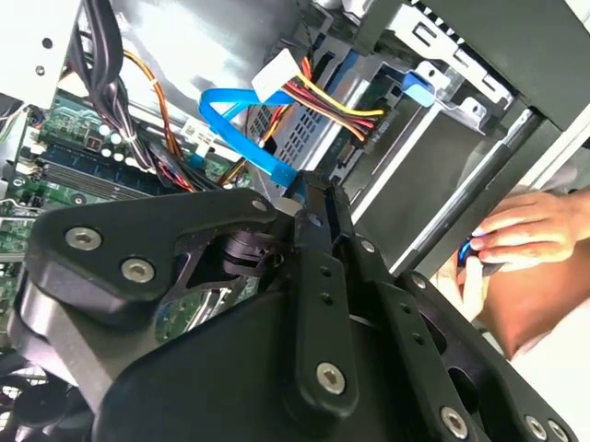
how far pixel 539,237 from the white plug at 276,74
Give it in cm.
Roughly 38.6 centimeters in a straight line.
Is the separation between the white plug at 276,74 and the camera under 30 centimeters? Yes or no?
yes
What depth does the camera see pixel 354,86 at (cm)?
18.1 centimeters.
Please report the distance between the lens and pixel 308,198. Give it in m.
Approximately 0.134 meters.
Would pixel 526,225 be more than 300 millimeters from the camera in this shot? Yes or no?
yes
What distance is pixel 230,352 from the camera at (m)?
It's about 0.067 meters away.
